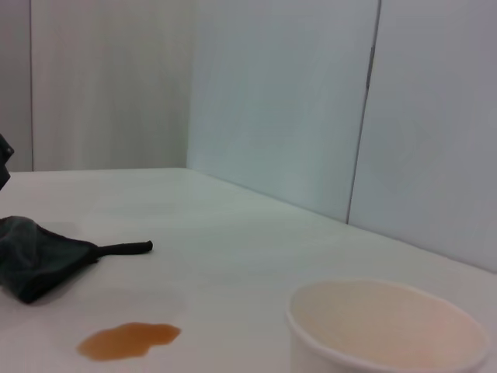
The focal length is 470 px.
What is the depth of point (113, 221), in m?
0.521
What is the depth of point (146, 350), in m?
0.282
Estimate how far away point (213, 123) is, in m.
0.805
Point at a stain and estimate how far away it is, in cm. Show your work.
Position in the image: (132, 339)
Opposite edges: (78, 347), (179, 333)
Size in pixels = √((179 − 78)² + (347 − 333)²) = 102 px
True size ≈ 6.0 cm
Depth = focal length × true size ÷ size in pixels = 470 × 6.0 ÷ 102 = 27.6 cm
